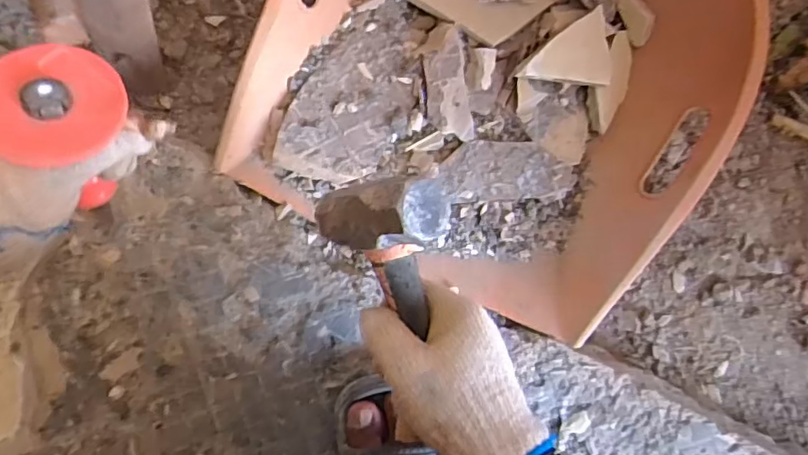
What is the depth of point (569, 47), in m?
0.537
